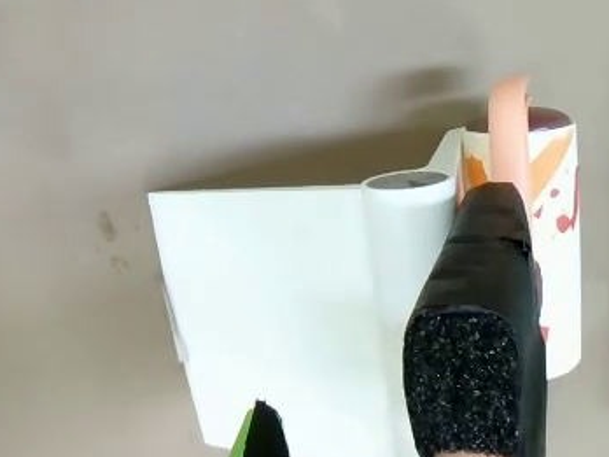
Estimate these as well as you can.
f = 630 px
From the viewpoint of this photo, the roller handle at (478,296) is 104 millimetres away.
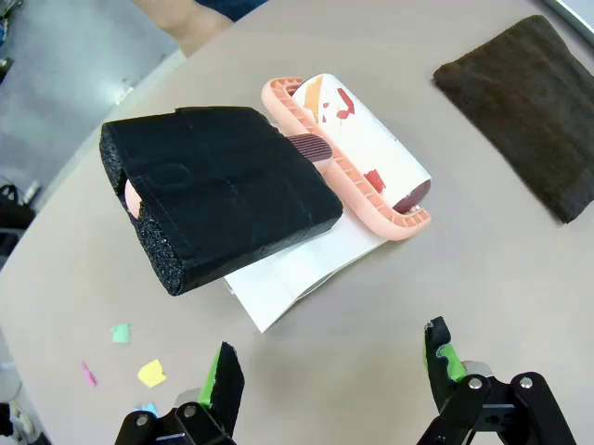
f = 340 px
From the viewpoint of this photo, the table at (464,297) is 219 millimetres away.
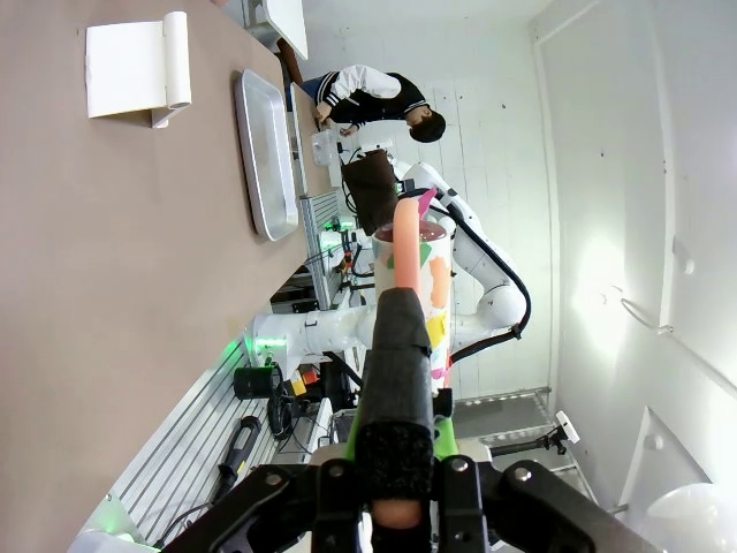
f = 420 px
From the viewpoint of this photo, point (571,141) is 3142 millimetres away.
